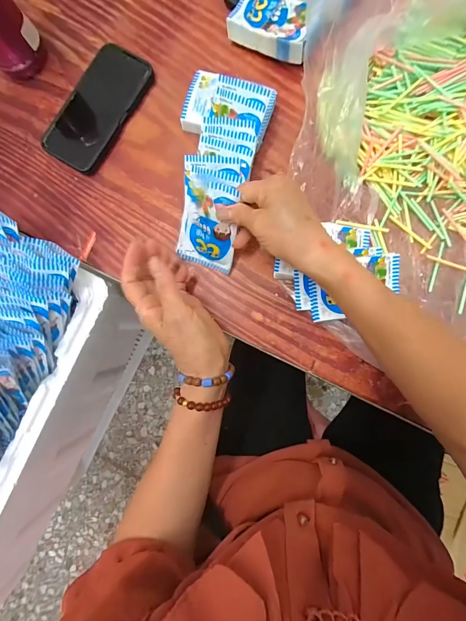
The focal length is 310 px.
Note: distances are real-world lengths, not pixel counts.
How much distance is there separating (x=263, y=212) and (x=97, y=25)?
38.5 centimetres

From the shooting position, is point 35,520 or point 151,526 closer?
point 151,526

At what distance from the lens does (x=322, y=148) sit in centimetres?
35.9

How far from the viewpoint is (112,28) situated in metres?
0.425

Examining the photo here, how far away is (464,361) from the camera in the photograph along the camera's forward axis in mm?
260

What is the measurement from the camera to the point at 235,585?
0.202 m

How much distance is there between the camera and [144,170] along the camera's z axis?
1.348 ft

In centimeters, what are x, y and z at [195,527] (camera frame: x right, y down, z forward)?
(-3.9, 22.1, 32.1)

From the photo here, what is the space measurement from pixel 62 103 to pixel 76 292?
0.834 ft

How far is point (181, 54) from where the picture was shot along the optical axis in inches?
16.55

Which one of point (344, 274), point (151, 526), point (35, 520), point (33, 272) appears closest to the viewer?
point (344, 274)

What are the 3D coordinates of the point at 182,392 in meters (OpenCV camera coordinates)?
(-0.050, 0.081, 0.310)

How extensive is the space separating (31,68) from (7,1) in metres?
0.065

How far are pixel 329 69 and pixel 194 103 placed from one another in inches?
6.29

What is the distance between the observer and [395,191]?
0.378m

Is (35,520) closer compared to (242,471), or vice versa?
(242,471)

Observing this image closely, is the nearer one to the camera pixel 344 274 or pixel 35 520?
pixel 344 274

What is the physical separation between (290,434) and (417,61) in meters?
0.528

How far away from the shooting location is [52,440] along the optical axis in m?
0.419

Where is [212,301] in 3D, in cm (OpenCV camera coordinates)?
(-2.5, -1.1, 39.1)

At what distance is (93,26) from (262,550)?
632 millimetres

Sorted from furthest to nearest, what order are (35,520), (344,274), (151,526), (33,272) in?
1. (35,520)
2. (33,272)
3. (151,526)
4. (344,274)

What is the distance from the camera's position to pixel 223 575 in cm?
20.6
